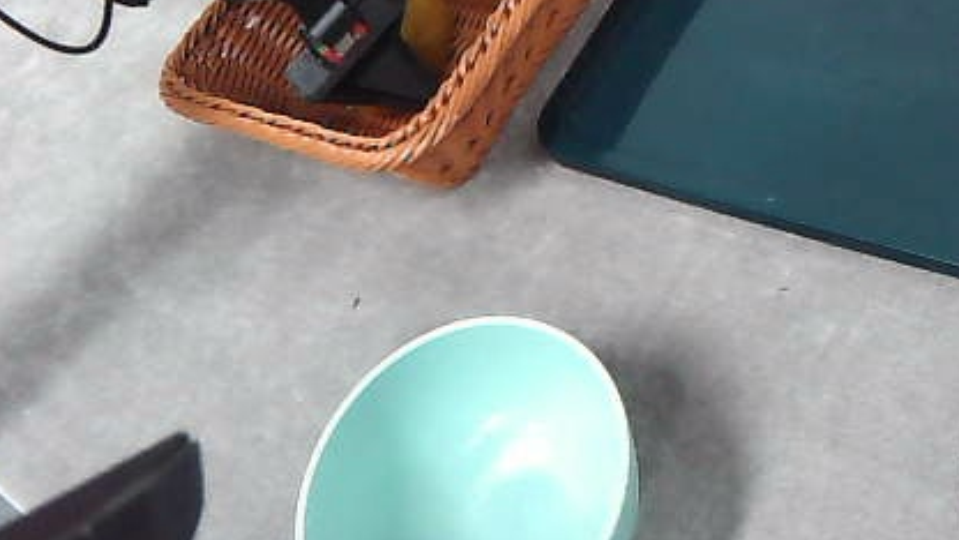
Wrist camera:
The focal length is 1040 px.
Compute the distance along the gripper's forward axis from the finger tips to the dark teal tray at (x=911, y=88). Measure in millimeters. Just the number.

314

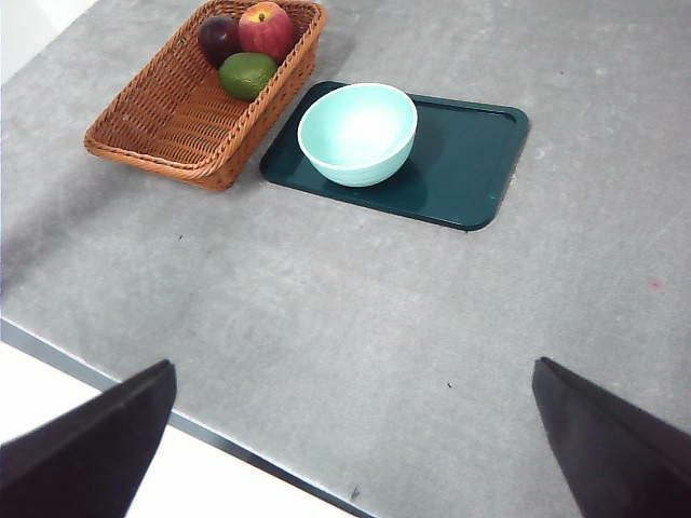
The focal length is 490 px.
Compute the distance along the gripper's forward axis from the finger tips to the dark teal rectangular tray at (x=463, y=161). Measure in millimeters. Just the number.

401

